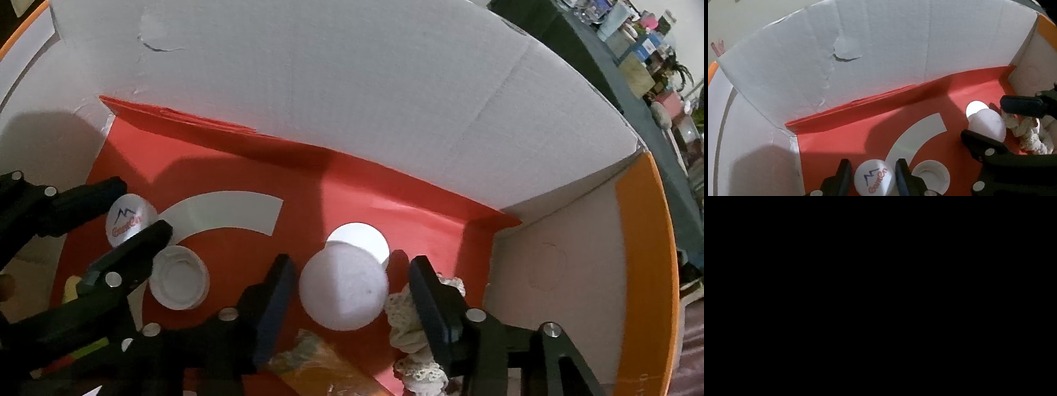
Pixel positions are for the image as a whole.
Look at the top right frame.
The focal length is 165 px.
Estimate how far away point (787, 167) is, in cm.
12.1
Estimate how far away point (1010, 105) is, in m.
0.115
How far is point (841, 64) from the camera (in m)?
0.098
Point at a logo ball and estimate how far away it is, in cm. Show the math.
Pixel: (874, 183)
Endpoints: (856, 170), (893, 188)
Size in pixels = √((893 - 856)² + (188 - 170)²) = 41 px
Physical size ≈ 2.9 cm
Depth = focal length · physical size / size in pixels = 165 · 2.9 / 41 = 11.7 cm
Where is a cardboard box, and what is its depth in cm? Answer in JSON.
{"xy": [878, 48], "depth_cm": 9.7}
